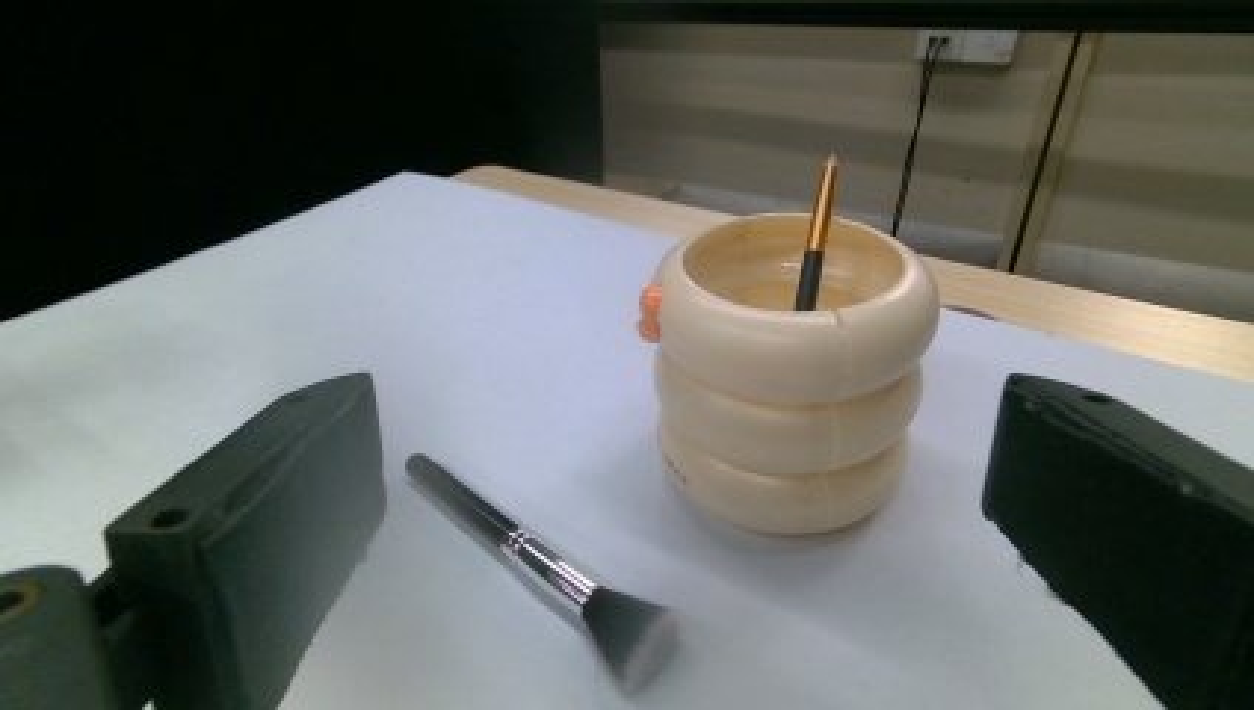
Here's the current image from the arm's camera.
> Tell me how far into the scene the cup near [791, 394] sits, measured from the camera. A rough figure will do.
20 centimeters
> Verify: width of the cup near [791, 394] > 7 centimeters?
yes
